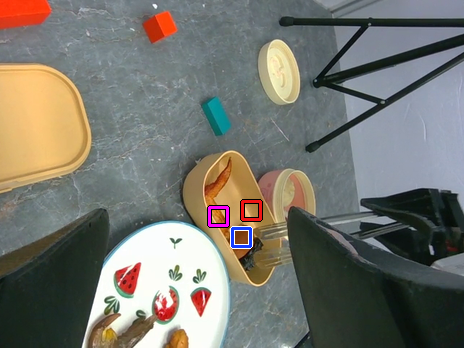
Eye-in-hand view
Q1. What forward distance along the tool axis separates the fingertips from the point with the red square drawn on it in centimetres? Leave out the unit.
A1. 17.9

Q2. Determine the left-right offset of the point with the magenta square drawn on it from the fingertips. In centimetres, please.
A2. 2.6 right

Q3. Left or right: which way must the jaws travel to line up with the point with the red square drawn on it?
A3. right

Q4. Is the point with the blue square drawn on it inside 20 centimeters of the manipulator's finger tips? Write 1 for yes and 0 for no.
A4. 0

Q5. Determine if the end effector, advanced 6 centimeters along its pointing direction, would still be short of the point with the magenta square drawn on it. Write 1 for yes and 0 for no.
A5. 1

